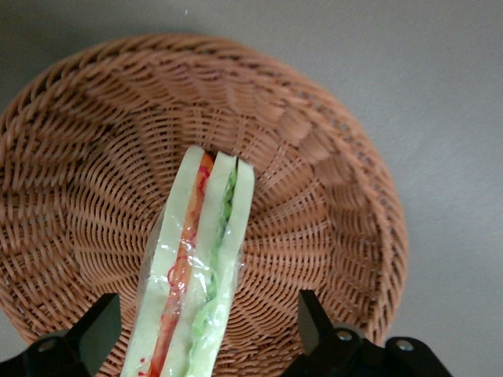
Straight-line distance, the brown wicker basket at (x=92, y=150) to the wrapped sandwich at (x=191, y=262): 13 cm.
